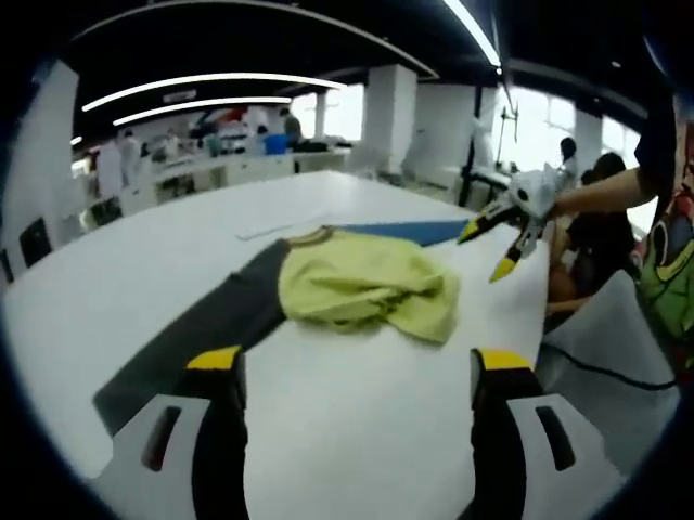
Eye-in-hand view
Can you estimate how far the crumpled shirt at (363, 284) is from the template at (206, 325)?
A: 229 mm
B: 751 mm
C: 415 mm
A
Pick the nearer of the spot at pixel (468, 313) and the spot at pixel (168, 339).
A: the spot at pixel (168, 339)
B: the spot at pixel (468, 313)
A
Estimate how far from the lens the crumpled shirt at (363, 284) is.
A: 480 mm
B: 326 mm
B
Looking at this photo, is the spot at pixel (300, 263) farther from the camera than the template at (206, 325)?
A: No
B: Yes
B
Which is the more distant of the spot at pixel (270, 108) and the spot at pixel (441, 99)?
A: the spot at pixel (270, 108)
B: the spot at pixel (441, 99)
A
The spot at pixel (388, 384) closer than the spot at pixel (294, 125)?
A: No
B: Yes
B
